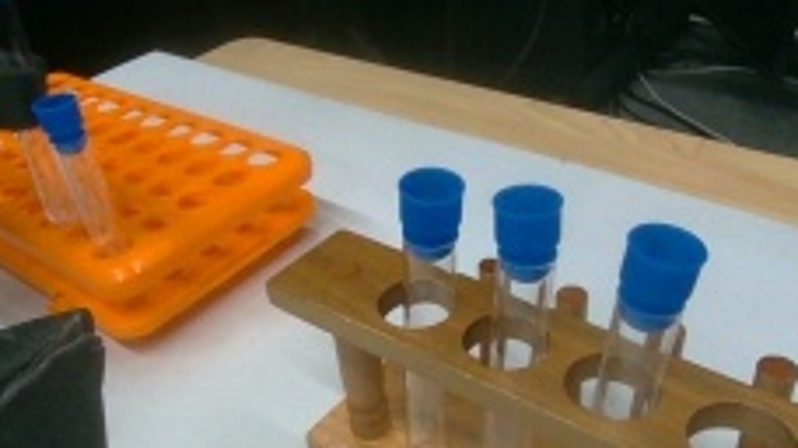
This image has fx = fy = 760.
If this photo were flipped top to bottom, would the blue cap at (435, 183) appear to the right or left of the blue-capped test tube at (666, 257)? left
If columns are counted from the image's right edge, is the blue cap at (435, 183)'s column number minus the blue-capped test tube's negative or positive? positive
